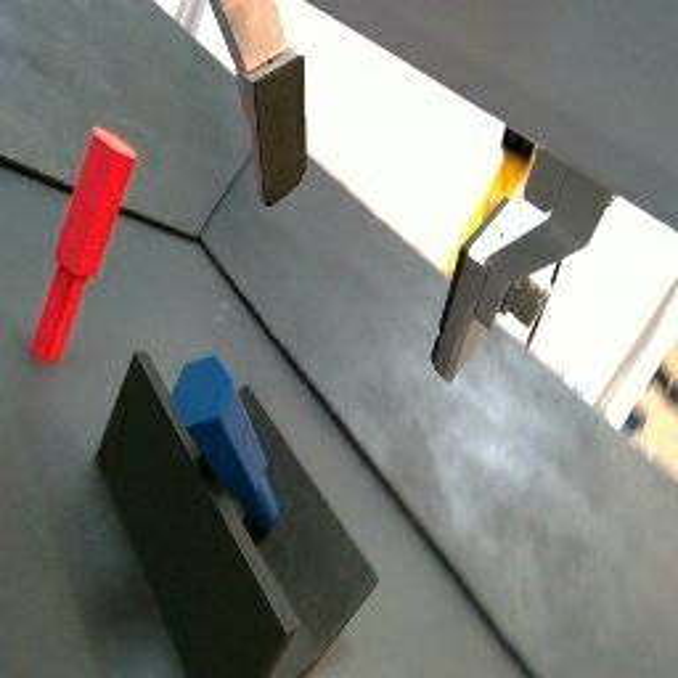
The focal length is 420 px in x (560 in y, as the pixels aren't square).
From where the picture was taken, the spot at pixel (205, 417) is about 0.140 m away.
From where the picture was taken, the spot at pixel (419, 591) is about 0.294 m away.
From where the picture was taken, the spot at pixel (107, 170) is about 0.203 m away.
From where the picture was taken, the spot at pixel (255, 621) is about 0.143 m away.
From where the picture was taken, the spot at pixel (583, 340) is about 1.009 m away.
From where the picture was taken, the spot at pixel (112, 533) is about 0.182 m away.
